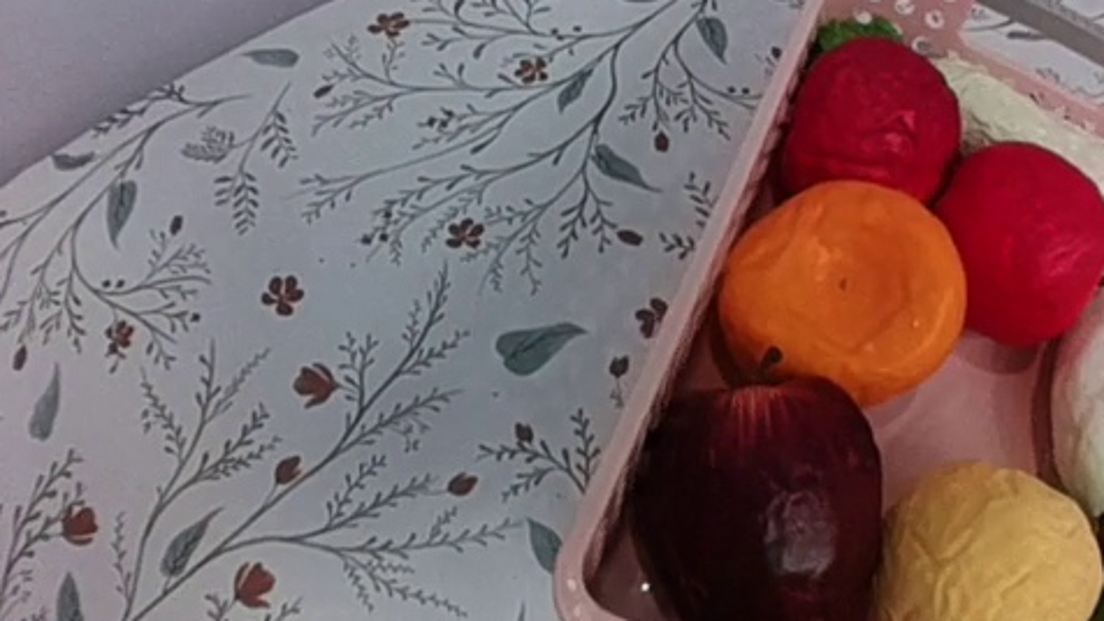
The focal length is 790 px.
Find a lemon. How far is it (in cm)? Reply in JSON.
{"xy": [989, 585], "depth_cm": 18.9}
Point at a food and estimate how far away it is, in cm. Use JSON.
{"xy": [757, 499], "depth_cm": 19.8}
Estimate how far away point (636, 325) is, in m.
0.290
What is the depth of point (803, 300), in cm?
24.2
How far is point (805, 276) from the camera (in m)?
0.243
